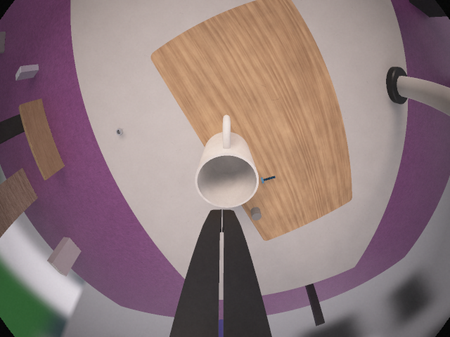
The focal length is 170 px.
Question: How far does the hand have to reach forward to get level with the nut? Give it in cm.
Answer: 17.9cm

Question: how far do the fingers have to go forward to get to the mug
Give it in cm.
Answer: 16.2cm

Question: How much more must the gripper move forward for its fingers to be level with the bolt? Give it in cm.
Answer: 15.6cm

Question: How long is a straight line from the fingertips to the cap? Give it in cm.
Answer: 23.0cm

